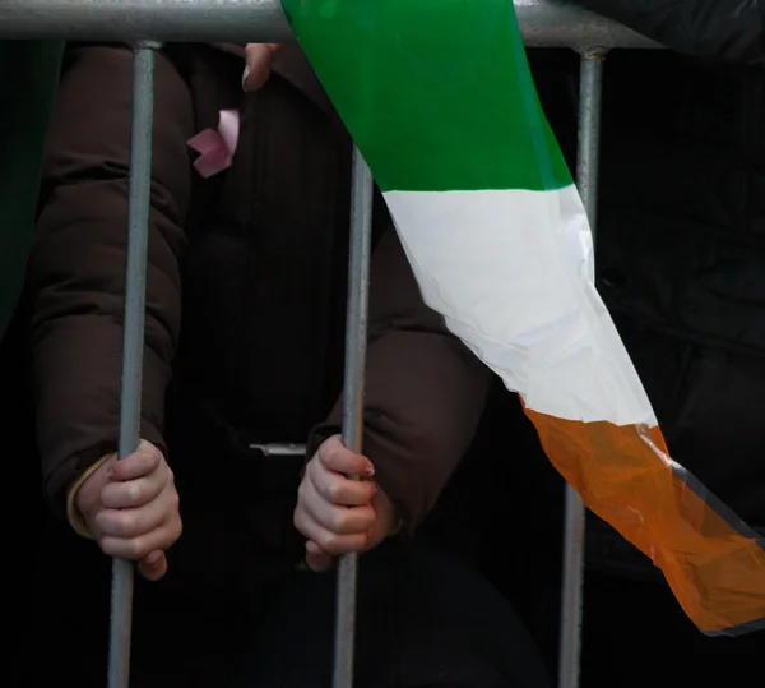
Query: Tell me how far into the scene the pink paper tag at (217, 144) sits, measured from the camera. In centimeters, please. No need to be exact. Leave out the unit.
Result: 148
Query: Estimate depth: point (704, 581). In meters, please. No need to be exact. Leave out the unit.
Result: 1.22
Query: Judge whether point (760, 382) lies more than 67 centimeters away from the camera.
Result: Yes.
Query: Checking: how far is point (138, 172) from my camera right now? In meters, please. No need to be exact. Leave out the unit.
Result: 1.24
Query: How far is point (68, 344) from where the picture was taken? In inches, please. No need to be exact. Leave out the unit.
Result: 54
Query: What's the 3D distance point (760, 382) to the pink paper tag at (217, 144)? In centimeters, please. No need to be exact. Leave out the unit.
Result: 44
